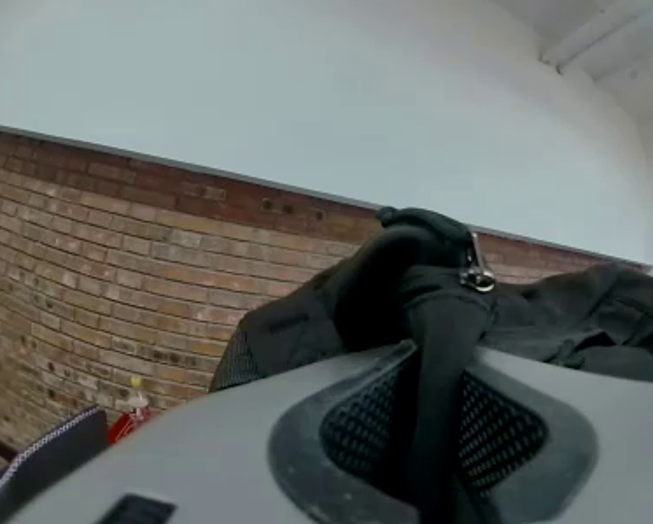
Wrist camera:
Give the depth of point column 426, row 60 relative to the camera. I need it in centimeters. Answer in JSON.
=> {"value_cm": 89.7}
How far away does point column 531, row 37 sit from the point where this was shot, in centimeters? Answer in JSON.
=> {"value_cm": 100.0}
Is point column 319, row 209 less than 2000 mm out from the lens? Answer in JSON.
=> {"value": true}
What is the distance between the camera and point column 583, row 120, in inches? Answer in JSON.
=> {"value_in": 42.1}
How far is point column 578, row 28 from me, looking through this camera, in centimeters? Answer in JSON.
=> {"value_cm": 66.5}
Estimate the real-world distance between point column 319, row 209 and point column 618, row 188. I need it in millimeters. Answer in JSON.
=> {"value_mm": 2222}
